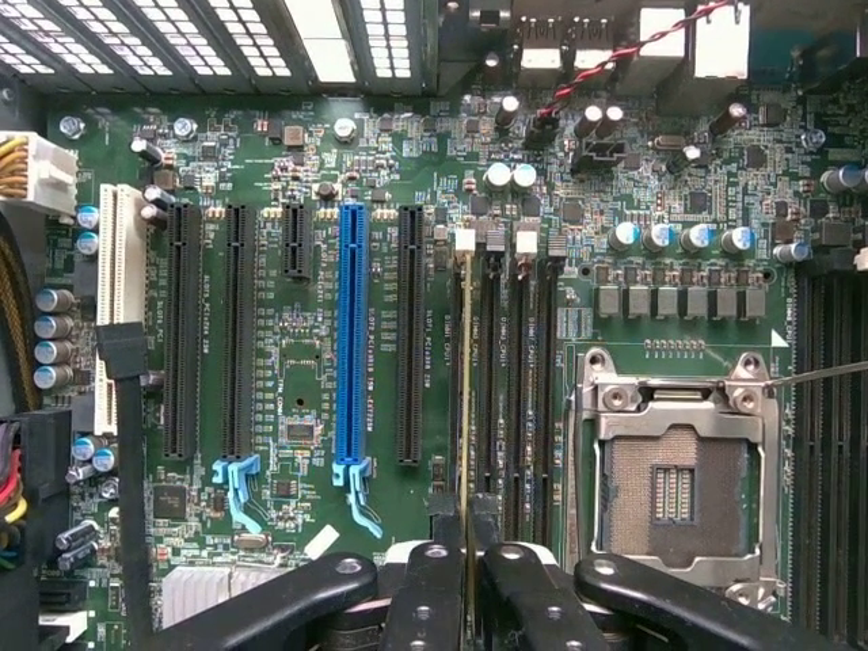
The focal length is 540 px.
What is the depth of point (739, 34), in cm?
16.6
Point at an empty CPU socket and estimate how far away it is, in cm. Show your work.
Pixel: (670, 475)
Opposite edges: (595, 469), (776, 474)
Size in pixels = √((776 - 595)² + (474 - 469)²) = 181 px
True size ≈ 6.6 cm
Distance from the camera = focal length · true size / size in pixels = 540 · 6.6 / 181 = 19.7 cm
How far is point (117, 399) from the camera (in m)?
0.177
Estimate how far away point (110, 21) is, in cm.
15.2
